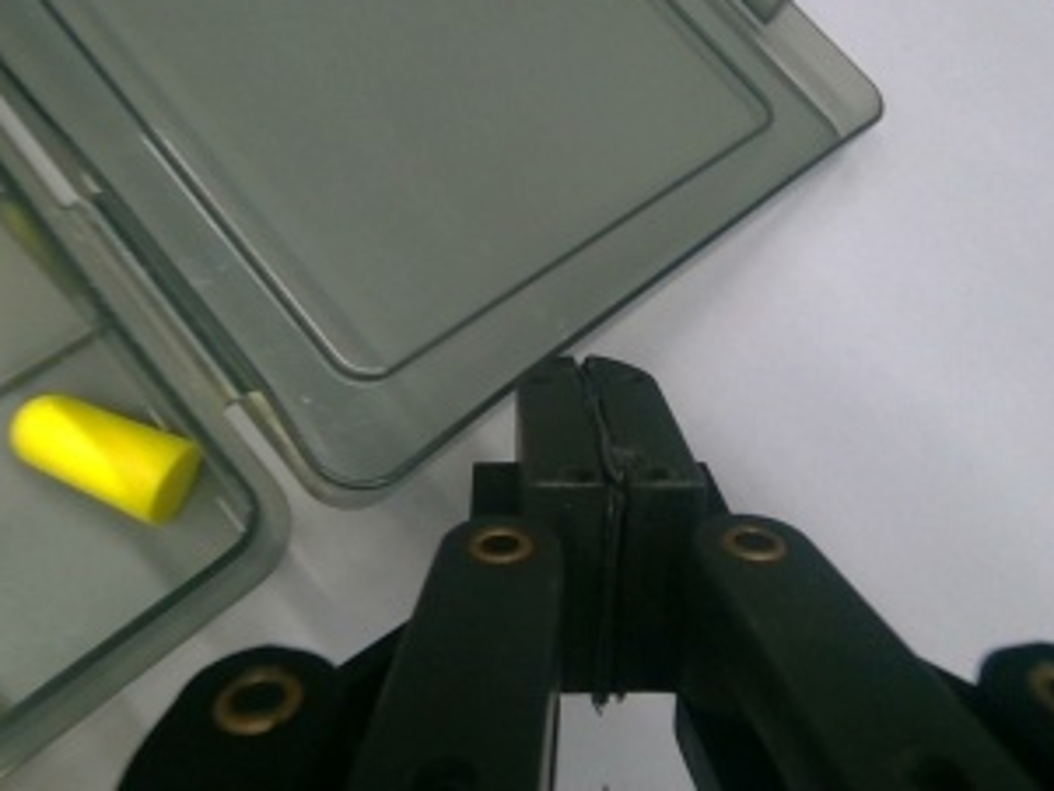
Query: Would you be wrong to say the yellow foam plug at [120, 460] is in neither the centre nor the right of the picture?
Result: No
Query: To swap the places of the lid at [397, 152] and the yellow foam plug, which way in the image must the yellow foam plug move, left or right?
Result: Right
